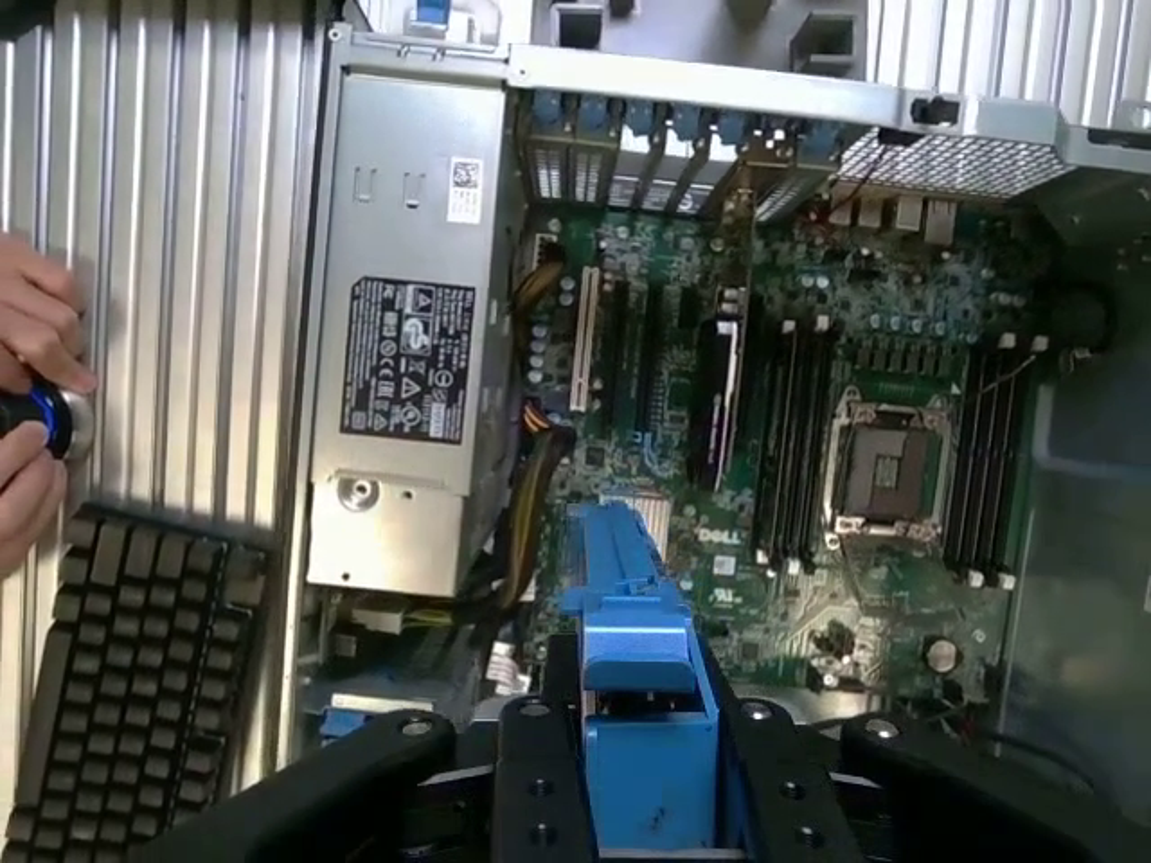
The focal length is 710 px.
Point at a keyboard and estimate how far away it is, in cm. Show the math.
Pixel: (137, 709)
Edge pixels: (38, 682), (239, 723)
Size in the image = sqrt((239 - 38)^2 + (723 - 682)^2) = 205 px
True size: about 12.3 cm
Depth = focal length * true size / size in the image = 710 * 12.3 / 205 = 42.6 cm
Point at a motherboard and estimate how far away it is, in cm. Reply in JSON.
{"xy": [801, 394], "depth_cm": 43.2}
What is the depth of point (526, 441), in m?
0.414
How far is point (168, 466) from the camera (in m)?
0.463
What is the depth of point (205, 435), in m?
0.463
